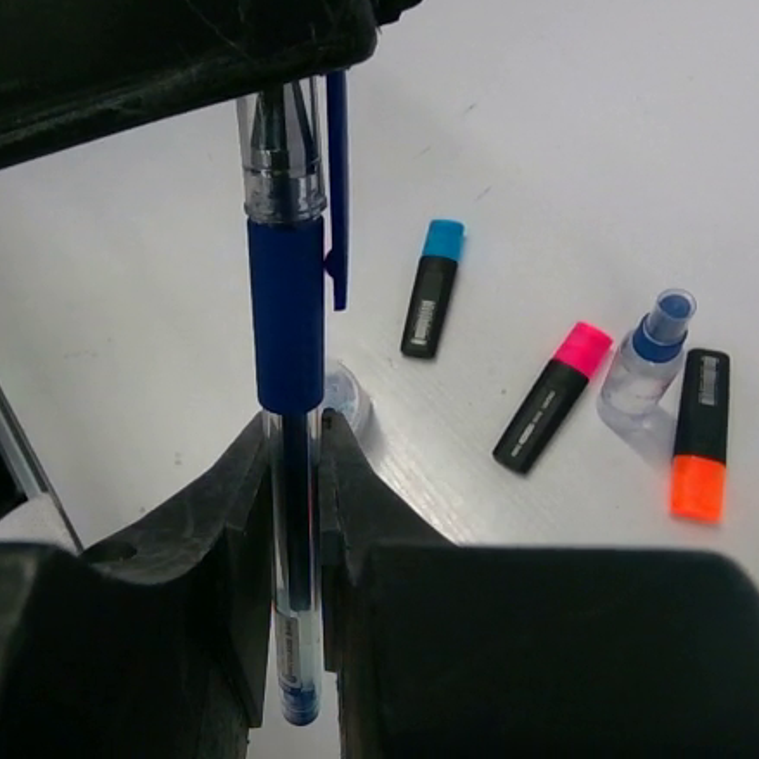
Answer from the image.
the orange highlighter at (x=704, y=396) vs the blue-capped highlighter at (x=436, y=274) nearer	orange highlighter
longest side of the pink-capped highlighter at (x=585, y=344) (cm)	10.6
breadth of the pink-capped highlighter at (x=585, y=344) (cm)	2.6
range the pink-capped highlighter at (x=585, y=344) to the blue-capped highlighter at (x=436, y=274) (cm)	10.9
